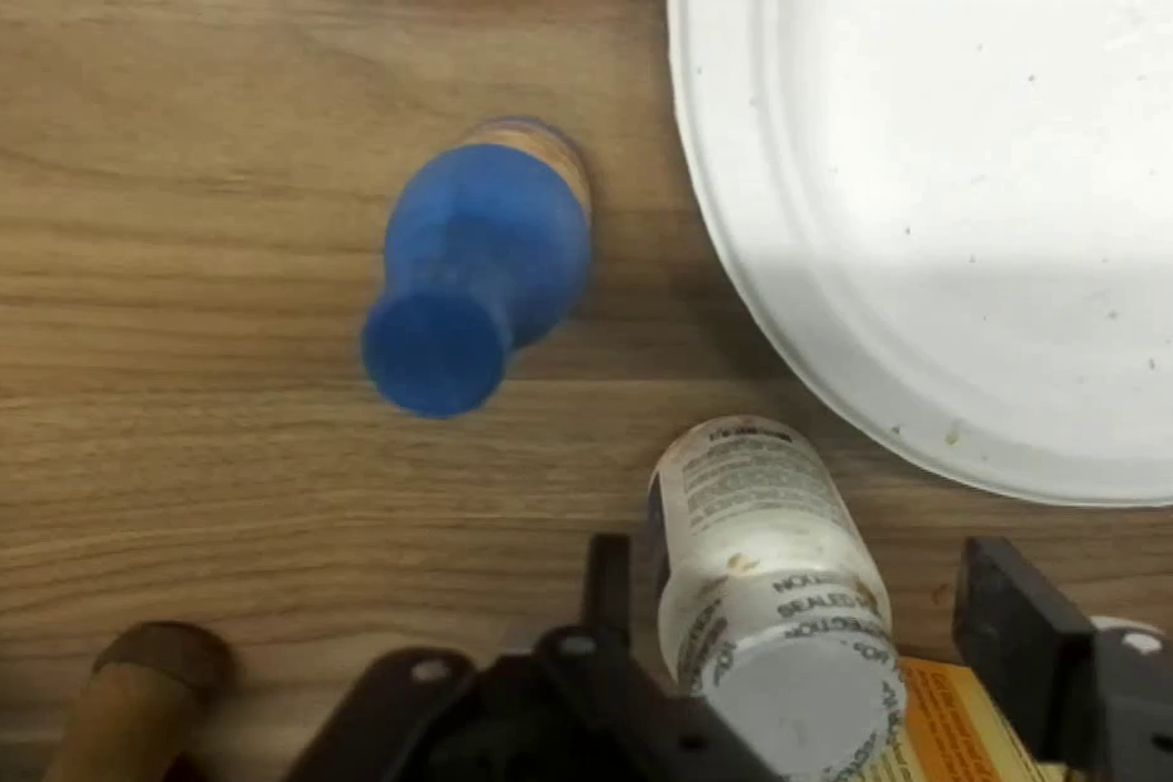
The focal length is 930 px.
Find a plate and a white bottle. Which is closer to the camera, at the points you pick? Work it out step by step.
Plate: pixel (1081, 254), depth ≈ 21.2 cm
White bottle: pixel (774, 531), depth ≈ 17.3 cm
Comparison: 17.3 < 21.2
Closer: white bottle
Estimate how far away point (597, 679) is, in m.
0.114
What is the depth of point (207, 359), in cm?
22.0
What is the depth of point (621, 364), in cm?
22.3
